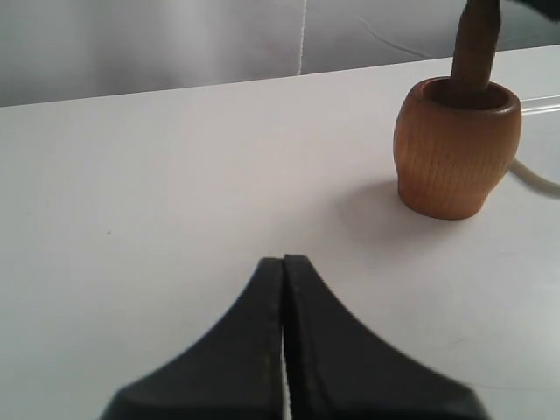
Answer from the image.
less depth (the spot at (110, 311) vs the spot at (261, 297)) - the spot at (261, 297)
depth of the spot at (292, 35) - 64 cm
sensor-to-spot at (340, 271) distance - 34 cm
the spot at (282, 201) camera depth - 41 cm
the spot at (111, 268) z-depth - 38 cm
the spot at (110, 311) / the spot at (282, 201) distance - 17 cm
